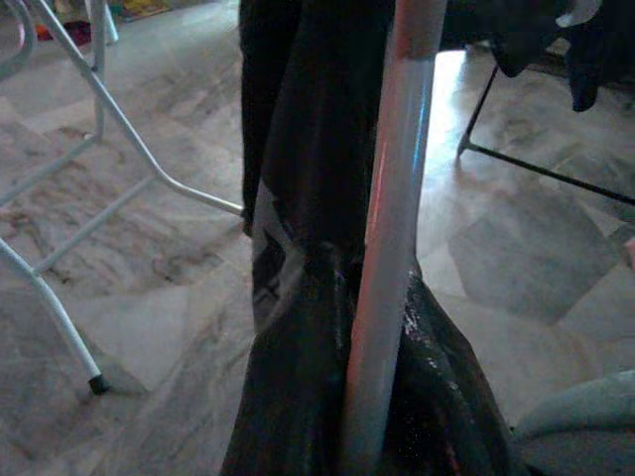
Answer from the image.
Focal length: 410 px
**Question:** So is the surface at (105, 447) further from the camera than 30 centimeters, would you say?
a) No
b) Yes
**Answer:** b

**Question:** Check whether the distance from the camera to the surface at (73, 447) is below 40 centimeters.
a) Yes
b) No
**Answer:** b

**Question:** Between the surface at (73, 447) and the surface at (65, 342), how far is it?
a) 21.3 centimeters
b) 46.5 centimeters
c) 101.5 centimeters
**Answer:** a

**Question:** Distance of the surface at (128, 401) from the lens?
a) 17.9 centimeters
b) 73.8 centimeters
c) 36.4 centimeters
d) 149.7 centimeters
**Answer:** b

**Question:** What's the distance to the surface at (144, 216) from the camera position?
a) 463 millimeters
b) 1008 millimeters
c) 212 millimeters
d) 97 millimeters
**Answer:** b

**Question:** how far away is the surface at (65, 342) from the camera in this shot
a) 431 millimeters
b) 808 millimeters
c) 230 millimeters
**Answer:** b

